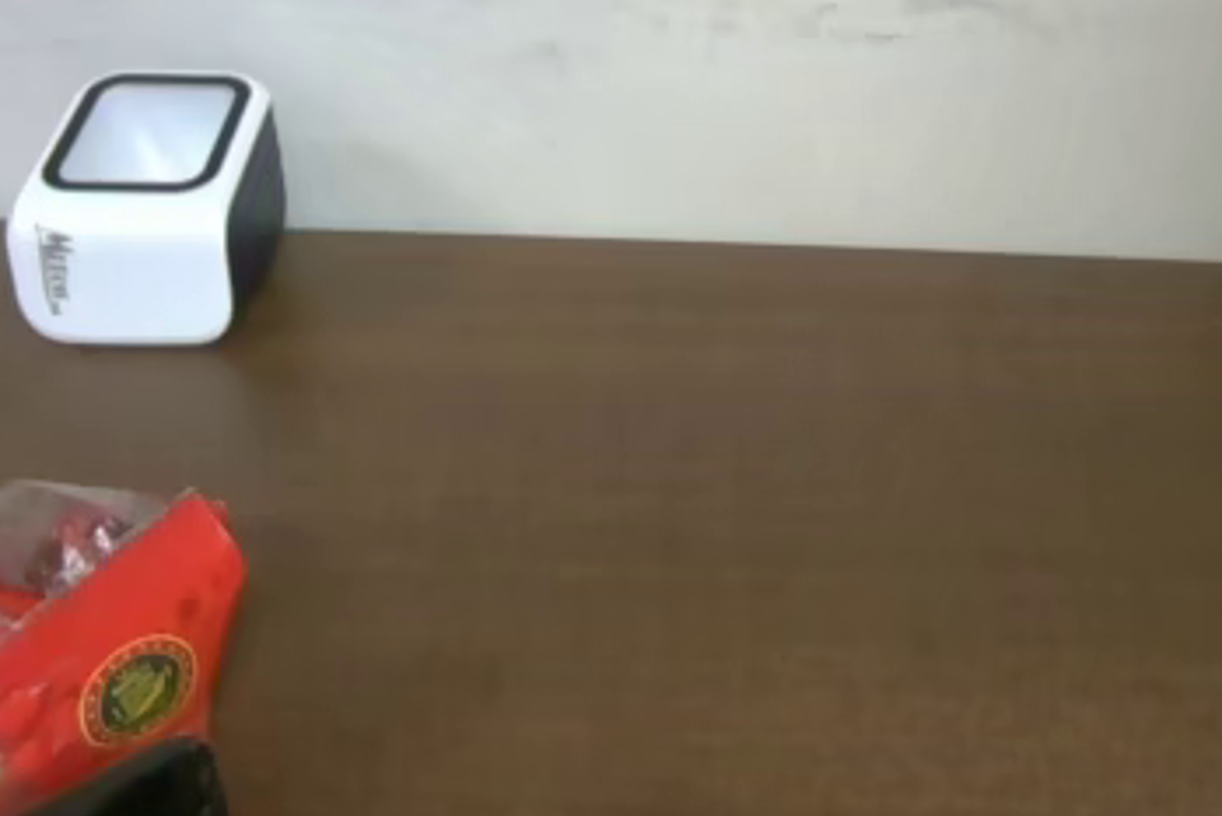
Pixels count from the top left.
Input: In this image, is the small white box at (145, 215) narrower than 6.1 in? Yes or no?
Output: Yes
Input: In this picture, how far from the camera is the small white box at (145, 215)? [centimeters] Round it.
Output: 47 cm
